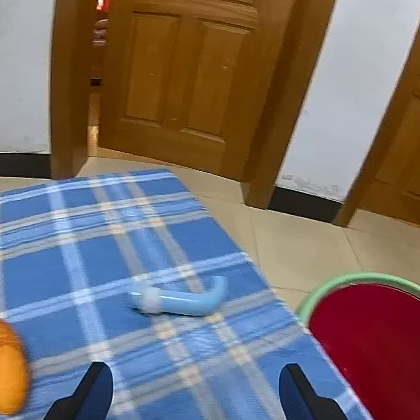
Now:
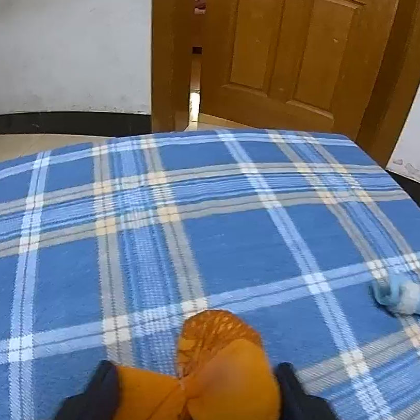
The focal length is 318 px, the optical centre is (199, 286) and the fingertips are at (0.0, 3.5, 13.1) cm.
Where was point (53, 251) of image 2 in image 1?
out of view
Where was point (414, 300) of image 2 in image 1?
[153, 301]
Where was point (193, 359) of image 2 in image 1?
out of view
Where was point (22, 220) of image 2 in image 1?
out of view
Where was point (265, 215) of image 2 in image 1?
[58, 251]
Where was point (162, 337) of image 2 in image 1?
out of view
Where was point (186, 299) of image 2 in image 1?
out of view
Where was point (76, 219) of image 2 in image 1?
out of view
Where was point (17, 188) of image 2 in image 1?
out of view
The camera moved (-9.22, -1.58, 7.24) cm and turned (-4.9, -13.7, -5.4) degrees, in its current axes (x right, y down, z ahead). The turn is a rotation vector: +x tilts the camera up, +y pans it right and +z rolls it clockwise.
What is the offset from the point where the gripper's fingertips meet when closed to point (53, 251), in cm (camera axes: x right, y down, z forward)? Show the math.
In image 1: out of view, so can't triangulate
Depth ≈ 16.1 cm
Right of the camera ≈ -8.0 cm
Down from the camera ≈ -1.9 cm
Offset = (right, down, depth) - fingertips = (-8.0, -1.9, 16.1) - (0.0, 3.5, 13.1) = (-8.0, -5.4, 3.0) cm
Between the fingers? no
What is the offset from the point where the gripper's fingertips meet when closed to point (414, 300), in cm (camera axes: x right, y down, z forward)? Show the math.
In image 1: (153, 301)
Lens distortion: too large to triangulate
Depth ≈ 14.0 cm
Right of the camera ≈ 11.4 cm
Down from the camera ≈ 0.8 cm
Offset = (right, down, depth) - fingertips = (11.4, 0.8, 14.0) - (0.0, 3.5, 13.1) = (11.4, -2.7, 0.9) cm
Between the fingers? no
